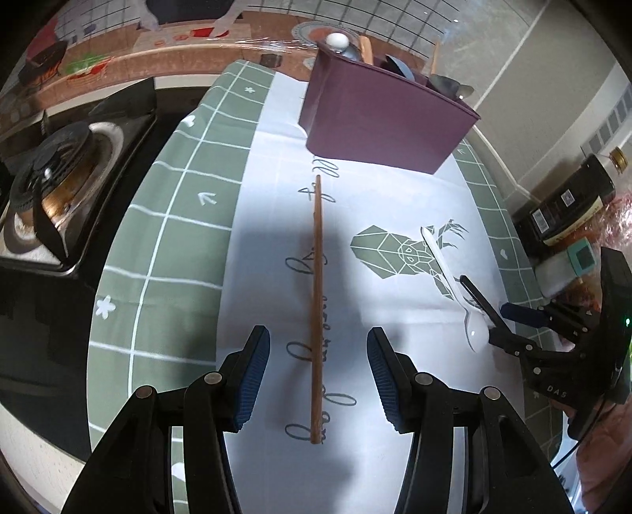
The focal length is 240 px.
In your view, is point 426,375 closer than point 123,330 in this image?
Yes

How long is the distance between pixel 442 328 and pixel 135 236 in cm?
23.6

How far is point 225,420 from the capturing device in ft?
0.207

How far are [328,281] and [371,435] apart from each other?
11.0 cm

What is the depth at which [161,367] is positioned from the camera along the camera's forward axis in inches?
3.98

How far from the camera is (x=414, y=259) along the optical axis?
0.201 m

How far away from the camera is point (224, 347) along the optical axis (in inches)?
4.92

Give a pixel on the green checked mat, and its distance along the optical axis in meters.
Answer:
(166, 221), 0.141 meters

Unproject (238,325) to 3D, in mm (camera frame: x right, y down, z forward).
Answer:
(-46, 34, 134)

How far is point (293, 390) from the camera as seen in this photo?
0.422ft

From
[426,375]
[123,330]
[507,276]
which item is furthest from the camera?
[507,276]

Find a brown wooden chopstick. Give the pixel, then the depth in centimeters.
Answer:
(317, 308), 15.5 centimeters

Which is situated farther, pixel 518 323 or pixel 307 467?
pixel 518 323

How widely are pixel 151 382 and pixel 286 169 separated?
7.66 inches

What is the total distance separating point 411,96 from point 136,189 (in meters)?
0.248

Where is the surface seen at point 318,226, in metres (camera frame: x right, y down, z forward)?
(0.001, -0.031, 0.187)

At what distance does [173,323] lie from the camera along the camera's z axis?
11.6cm

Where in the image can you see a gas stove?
[59, 189]

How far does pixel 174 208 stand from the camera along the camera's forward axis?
0.147 m

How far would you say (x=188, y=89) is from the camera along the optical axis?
0.744 feet
